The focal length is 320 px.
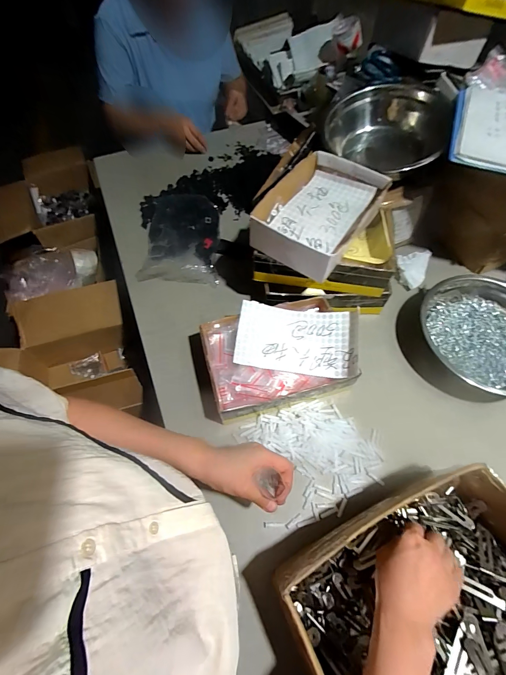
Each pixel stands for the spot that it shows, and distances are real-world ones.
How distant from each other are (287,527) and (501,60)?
958 millimetres

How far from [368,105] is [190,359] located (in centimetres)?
64.8

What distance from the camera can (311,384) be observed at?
1.770 feet

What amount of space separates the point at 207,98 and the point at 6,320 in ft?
3.11

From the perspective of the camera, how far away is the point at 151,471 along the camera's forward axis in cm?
33.9

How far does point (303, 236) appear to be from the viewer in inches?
21.35

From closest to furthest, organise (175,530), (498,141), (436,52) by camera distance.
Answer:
(175,530) < (498,141) < (436,52)

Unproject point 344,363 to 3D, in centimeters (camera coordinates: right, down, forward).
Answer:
(15.7, 4.4, 54.3)

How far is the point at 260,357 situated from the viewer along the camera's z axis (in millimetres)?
547

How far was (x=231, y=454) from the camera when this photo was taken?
0.42 meters

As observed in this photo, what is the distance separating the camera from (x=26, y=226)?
1097mm

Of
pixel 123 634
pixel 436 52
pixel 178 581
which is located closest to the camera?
pixel 123 634

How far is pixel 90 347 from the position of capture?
0.90 m

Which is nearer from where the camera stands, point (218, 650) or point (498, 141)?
point (218, 650)

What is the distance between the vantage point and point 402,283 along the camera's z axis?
70.3 cm

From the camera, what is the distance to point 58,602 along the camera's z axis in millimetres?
196

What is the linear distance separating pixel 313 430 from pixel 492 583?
11.45 inches

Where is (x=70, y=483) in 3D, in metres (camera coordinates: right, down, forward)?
(-0.142, 0.114, 0.246)

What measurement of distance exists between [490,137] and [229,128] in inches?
27.50

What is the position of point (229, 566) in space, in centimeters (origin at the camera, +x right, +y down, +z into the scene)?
(-2.6, 24.8, 34.3)

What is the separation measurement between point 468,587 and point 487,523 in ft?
0.31

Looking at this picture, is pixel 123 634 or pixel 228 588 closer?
pixel 123 634

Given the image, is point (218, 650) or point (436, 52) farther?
point (436, 52)
